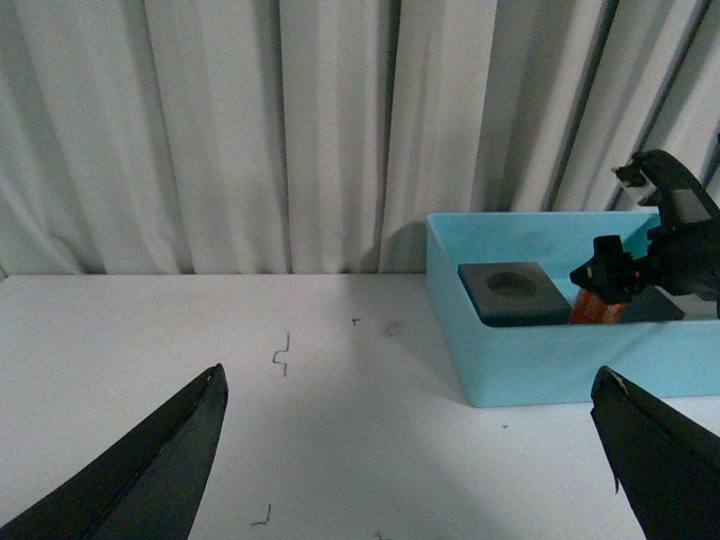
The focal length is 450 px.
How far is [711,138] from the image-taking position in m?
0.539

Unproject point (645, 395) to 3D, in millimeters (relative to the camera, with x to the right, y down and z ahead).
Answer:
(56, 23, 88)

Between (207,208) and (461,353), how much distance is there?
35.4 cm

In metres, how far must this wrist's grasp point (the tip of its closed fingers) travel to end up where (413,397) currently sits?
0.356

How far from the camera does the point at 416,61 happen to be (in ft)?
1.520

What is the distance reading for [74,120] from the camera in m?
0.490

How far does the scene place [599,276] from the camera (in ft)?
1.254

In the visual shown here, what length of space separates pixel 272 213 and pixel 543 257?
36.7cm

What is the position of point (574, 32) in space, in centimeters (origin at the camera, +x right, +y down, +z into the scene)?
(22.4, -25.6, 46.4)

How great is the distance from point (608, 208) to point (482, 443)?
388 mm

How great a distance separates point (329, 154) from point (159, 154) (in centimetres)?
20.4

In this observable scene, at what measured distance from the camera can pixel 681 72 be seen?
1.642 feet

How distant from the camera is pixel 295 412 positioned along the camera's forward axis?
1.392ft

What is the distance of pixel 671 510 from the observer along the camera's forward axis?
3.09 inches

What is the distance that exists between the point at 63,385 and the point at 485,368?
415mm

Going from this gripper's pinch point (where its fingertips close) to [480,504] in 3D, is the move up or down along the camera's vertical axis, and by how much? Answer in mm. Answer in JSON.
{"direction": "down", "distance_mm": 156}

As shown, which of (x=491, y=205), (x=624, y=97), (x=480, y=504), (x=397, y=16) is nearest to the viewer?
(x=480, y=504)

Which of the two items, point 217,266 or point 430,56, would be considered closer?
point 430,56

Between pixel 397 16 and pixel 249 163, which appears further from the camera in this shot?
pixel 249 163

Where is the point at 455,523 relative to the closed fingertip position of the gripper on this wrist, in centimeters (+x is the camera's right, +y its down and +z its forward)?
(6.3, 16.4, 23.3)

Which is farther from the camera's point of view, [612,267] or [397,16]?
[397,16]

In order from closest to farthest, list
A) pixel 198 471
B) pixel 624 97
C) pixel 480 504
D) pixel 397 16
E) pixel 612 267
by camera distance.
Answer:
1. pixel 198 471
2. pixel 480 504
3. pixel 612 267
4. pixel 397 16
5. pixel 624 97

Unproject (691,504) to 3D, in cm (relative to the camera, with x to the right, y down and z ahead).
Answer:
(5.5, 3.8, 7.4)

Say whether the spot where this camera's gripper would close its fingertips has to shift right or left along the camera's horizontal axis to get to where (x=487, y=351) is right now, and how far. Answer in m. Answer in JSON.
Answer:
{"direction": "right", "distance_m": 0.100}

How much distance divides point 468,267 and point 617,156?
0.808 feet

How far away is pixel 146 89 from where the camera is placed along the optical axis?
0.490 metres

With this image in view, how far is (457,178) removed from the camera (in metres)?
0.551
